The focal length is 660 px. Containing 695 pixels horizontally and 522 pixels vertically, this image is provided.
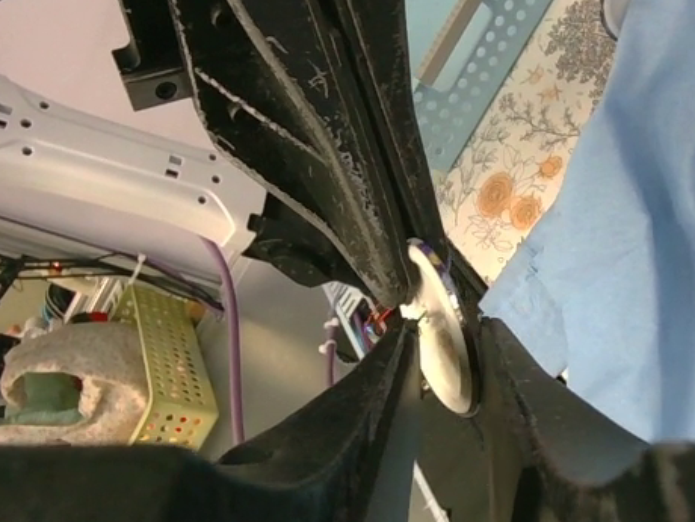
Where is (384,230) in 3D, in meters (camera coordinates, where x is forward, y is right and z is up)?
(0.149, 0.009, 0.007)

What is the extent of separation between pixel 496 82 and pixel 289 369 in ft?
1.176

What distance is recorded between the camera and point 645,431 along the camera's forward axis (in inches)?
12.32

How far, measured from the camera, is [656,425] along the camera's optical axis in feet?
1.023

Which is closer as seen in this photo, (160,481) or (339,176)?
(160,481)

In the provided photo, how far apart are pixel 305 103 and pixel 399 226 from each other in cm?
3.4

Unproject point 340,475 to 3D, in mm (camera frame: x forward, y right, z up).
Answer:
(66, 0, -21)

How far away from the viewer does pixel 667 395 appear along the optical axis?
0.309 m

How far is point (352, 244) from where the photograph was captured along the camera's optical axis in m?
0.163

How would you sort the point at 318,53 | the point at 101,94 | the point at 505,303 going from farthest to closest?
the point at 101,94 > the point at 505,303 > the point at 318,53

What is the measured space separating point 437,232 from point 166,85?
92 millimetres

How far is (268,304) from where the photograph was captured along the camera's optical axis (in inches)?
30.95

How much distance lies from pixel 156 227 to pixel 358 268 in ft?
2.305

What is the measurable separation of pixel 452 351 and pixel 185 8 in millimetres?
103

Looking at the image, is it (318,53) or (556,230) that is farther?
(556,230)

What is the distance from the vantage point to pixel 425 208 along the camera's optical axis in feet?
0.496

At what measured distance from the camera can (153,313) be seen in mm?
903

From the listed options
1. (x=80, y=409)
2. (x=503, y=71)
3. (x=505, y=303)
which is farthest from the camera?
(x=80, y=409)

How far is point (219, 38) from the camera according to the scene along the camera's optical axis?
0.169 meters

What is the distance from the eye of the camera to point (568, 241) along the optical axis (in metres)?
0.338

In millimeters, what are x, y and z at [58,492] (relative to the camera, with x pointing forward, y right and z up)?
(35, -14, -11)

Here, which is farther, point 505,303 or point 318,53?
point 505,303

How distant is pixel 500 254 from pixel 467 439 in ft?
0.457
